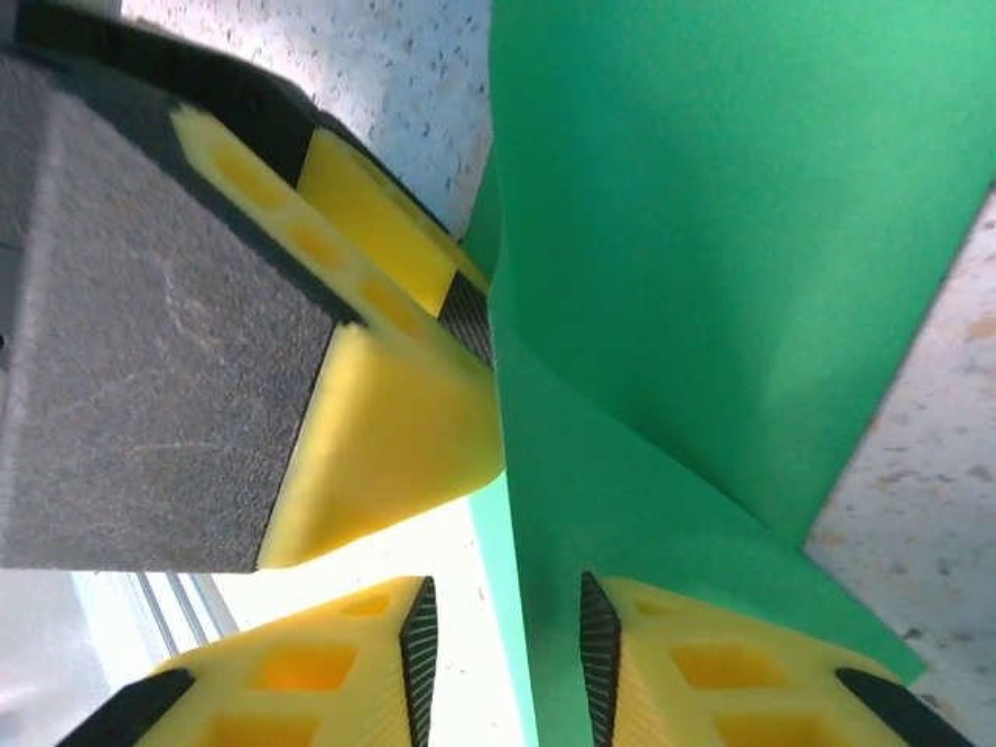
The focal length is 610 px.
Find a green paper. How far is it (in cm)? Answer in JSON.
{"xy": [744, 185], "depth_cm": 10.2}
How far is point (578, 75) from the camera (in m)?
0.123
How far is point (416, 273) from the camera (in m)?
0.129
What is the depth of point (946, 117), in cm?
8.3
